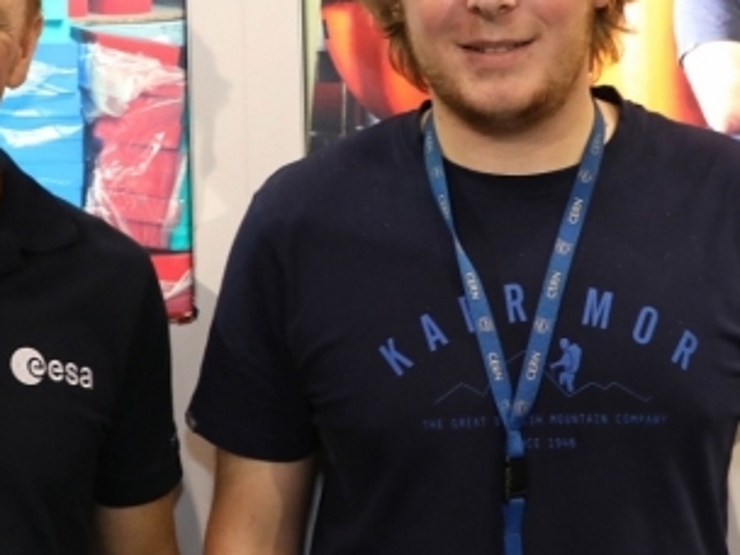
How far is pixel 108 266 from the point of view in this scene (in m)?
1.63

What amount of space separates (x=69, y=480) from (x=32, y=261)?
0.25 metres

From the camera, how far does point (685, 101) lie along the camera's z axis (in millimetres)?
1902

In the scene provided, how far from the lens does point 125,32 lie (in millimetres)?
1855

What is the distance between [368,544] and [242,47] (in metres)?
0.71

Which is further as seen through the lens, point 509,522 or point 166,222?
point 166,222

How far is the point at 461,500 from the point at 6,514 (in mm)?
489

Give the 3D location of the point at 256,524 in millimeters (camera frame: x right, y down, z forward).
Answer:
(-131, 284, 1631)

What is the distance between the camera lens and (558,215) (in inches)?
60.8

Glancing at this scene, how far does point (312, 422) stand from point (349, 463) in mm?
87

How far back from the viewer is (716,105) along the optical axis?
190 centimetres

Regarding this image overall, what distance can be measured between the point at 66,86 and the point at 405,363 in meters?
0.67

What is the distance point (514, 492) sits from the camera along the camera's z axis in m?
1.48

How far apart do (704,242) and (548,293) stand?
0.19 metres

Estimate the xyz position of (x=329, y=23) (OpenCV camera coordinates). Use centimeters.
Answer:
(-5, -34, 188)

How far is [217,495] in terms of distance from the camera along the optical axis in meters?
1.65

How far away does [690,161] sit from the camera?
5.21 feet

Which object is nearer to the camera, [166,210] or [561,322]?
[561,322]

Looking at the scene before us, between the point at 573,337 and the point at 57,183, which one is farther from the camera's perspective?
the point at 57,183

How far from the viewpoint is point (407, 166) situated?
1.59 metres

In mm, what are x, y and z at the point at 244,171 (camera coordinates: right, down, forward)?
(-169, -143, 1889)
